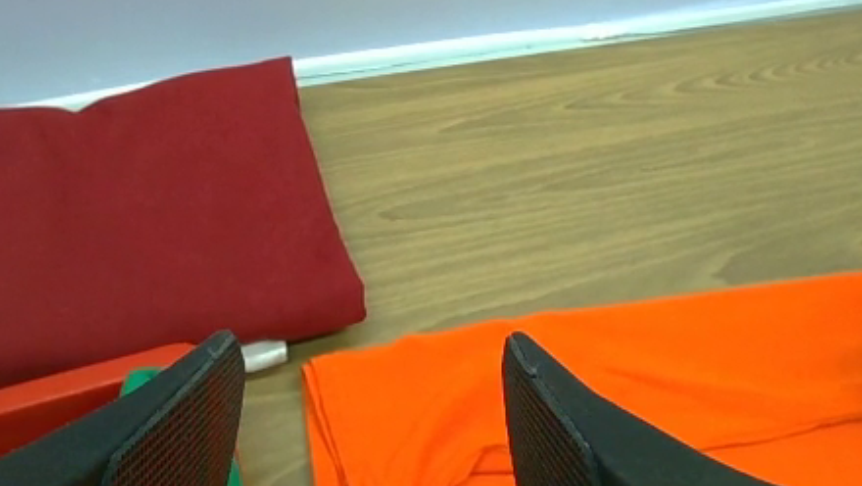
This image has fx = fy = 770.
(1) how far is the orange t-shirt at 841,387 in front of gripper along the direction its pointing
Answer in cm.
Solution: The axial distance from the jaws to the orange t-shirt at 841,387 is 13.8 cm.
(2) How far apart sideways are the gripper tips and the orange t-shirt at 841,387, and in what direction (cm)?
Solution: To line the gripper up with the orange t-shirt at 841,387, it needs to move 25.7 cm to the right.
